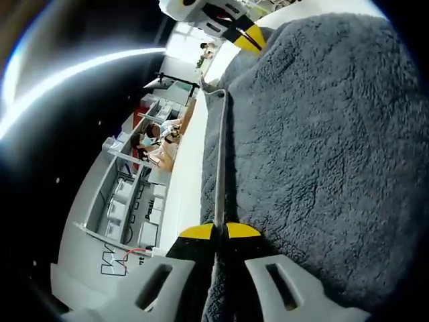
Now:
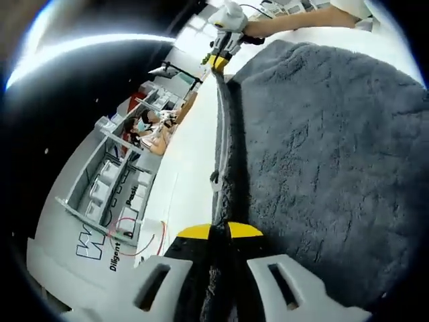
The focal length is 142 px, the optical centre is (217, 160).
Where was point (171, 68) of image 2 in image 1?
[166, 78]
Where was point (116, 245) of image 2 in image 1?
[140, 259]
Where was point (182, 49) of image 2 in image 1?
[174, 56]
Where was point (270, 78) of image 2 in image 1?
[254, 81]
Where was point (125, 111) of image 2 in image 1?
[130, 128]
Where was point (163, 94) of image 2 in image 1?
[165, 104]
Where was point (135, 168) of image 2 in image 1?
[149, 182]
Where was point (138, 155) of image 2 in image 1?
[150, 169]
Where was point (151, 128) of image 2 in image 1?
[157, 142]
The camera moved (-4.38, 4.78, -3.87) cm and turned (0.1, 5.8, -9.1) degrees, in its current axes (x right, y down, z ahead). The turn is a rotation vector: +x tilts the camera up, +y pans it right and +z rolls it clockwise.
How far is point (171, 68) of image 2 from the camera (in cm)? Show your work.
Same point in image 1: (166, 78)
Lens distortion: too large to triangulate
Estimated depth ≈ 179.0 cm
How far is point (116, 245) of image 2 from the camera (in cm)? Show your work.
Same point in image 1: (140, 259)
Lens distortion: too large to triangulate
Estimated depth ≈ 155.6 cm
